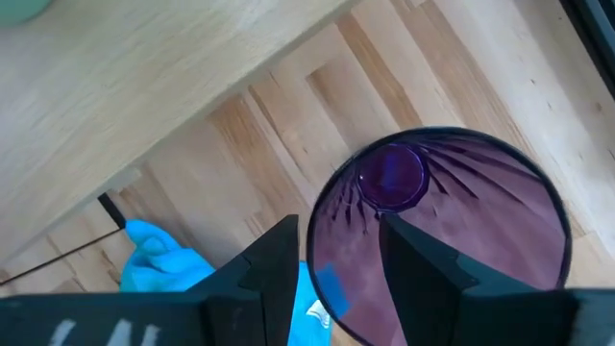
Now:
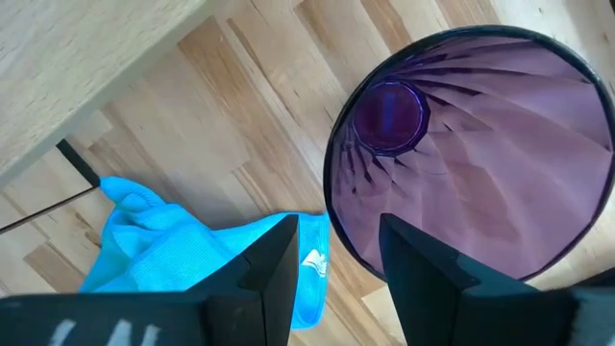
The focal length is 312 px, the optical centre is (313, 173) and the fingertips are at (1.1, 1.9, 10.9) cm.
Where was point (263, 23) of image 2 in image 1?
[279, 90]
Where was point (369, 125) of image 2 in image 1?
[373, 183]
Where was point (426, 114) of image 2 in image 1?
[426, 177]
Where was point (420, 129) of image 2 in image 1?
[421, 188]
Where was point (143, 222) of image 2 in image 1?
[159, 265]
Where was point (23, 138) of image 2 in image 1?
[67, 198]
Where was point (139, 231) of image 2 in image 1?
[155, 273]
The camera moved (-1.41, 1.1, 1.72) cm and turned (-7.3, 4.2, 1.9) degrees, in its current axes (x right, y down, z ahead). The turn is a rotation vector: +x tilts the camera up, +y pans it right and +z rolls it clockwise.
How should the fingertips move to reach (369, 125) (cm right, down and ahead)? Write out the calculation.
In image 1: (373, 183)
Lens distortion: small
Corrected for the turn = (373, 183) rotated by (7.3, -4.2, -1.9) degrees = (349, 142)
Parallax in x = 349 − 369 = -20 px
Pixels from centre = 349 − 313 = 36 px
Depth = (focal length × move right − pixels from centre × move ahead) / parallax = (312 × (-1.41) − 36 × 1.72) / (-20) = (-439.92 − 61.92) / (-20) = -501.84 / (-20) = 25.1 cm
Right of the camera = (x − centre x) × depth / focal length = (369 − 313) × 25.1 / 312 = 4.5 cm
Down from the camera = (y − centre y) × depth / focal length = (125 − 173) × 25.1 / 312 = -3.9 cm
Offset = (right, down, depth) − fingertips = (4.5, -3.9, 25.1) − (1.1, 1.9, 10.9) = (3.4, -5.8, 14.2) cm
Between the fingers? no
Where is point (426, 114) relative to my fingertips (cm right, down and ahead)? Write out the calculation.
In image 1: (426, 177)
Lens distortion: small
Corrected for the turn = (426, 177) rotated by (7.3, -4.2, -1.9) degrees = (401, 134)
Parallax in x = 401 − 426 = -25 px
Pixels from centre = 401 − 313 = 88 px
Depth = (focal length × move right − pixels from centre × move ahead) / parallax = (312 × (-1.41) − 88 × 1.72) / (-25) = (-439.92 − 151.36) / (-25) = -591.28 / (-25) = 23.7 cm
Right of the camera = (x − centre x) × depth / focal length = (426 − 313) × 23.7 / 312 = 8.6 cm
Down from the camera = (y − centre y) × depth / focal length = (114 − 173) × 23.7 / 312 = -4.5 cm
Offset = (right, down, depth) − fingertips = (8.6, -4.5, 23.7) − (1.1, 1.9, 10.9) = (7.5, -6.4, 12.8) cm
Between the fingers? no
